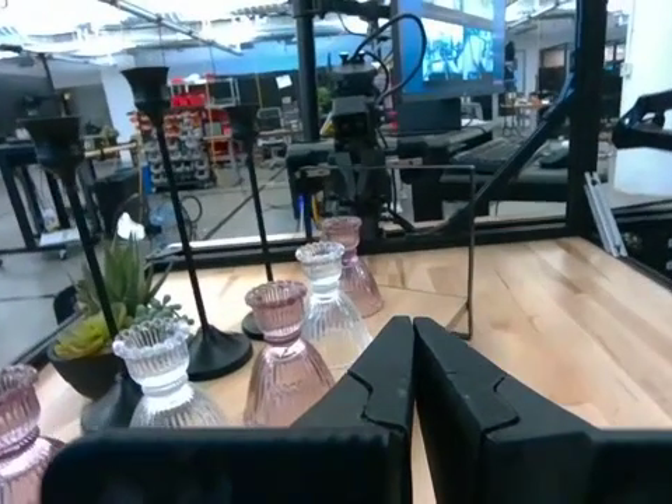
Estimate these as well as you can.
* **range to the surface at x=405, y=356:** 8.1 centimeters
* **d_depth(the surface at x=566, y=395, the surface at x=465, y=447):** 25.6 centimeters
* **the surface at x=492, y=419 distance from lens:** 5.9 centimeters
* **distance from the surface at x=534, y=310 to the surface at x=465, y=447:** 41.0 centimeters
* **the surface at x=671, y=228 distance from lens:** 68.6 centimeters
* **the surface at x=660, y=373 vs the surface at x=534, y=310 nearer:** the surface at x=660, y=373
